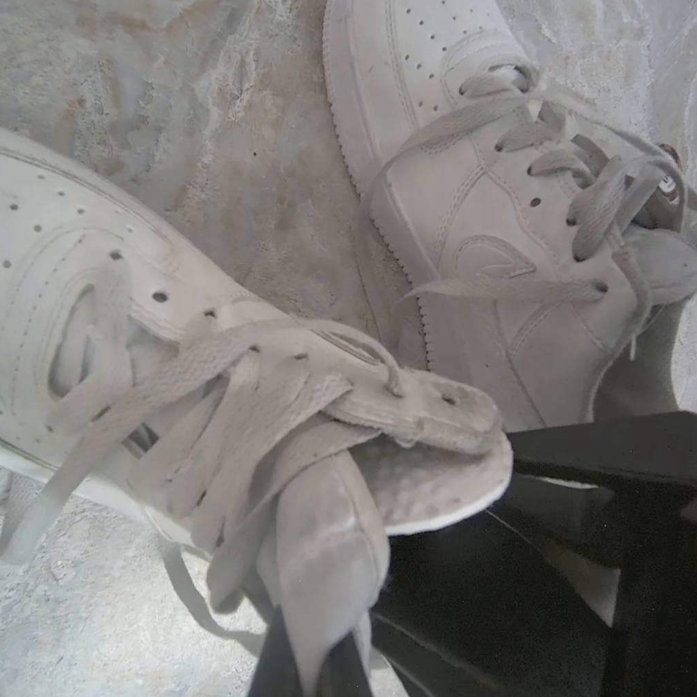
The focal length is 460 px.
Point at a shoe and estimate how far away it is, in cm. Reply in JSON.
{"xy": [534, 216], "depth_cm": 17.6}
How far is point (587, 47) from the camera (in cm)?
30.3
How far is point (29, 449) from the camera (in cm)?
14.7
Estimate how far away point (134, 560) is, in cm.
19.9
